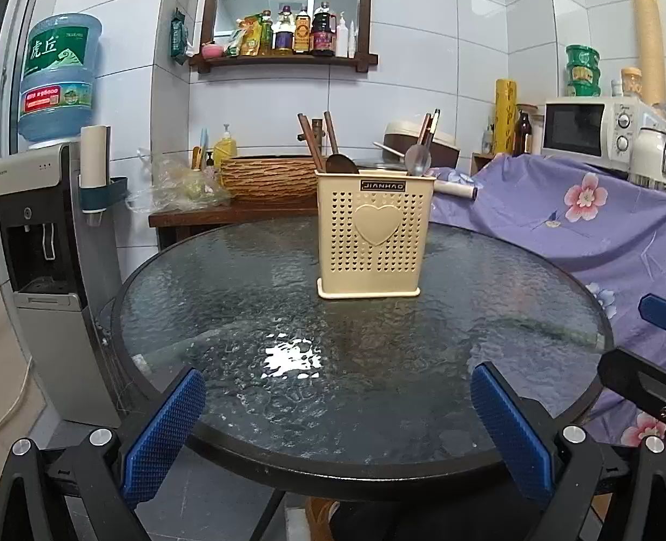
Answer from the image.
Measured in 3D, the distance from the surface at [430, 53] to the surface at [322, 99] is 22 inches.
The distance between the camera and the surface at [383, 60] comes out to 48 inches.
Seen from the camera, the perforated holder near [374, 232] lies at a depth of 15 inches.
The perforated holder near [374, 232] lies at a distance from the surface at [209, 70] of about 48 inches.
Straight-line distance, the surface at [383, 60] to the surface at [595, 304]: 50 inches.
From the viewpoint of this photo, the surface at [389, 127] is 48 inches away.
